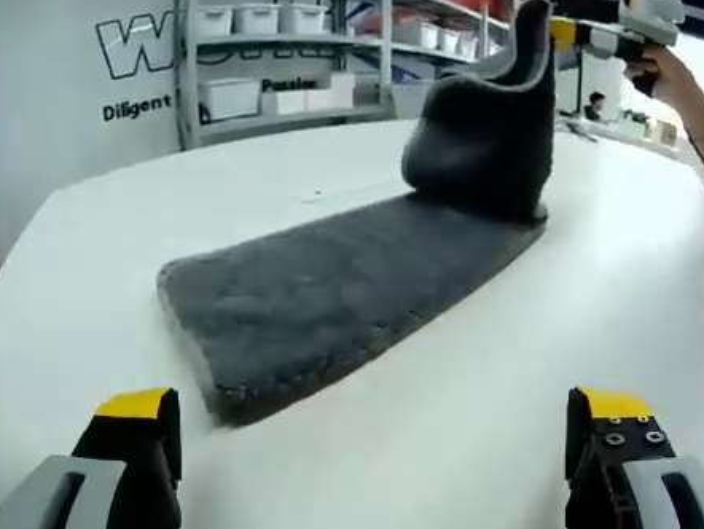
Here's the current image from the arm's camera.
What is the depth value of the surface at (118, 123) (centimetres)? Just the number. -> 181.8
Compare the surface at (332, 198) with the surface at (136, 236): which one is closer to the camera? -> surface at (136, 236)
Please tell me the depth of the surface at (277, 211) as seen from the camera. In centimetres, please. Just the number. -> 40.4
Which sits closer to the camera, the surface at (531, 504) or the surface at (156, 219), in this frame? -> surface at (531, 504)
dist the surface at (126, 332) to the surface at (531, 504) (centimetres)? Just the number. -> 27.0
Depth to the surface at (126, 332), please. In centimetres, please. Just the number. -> 20.8
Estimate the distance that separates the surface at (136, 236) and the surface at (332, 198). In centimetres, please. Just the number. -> 26.0
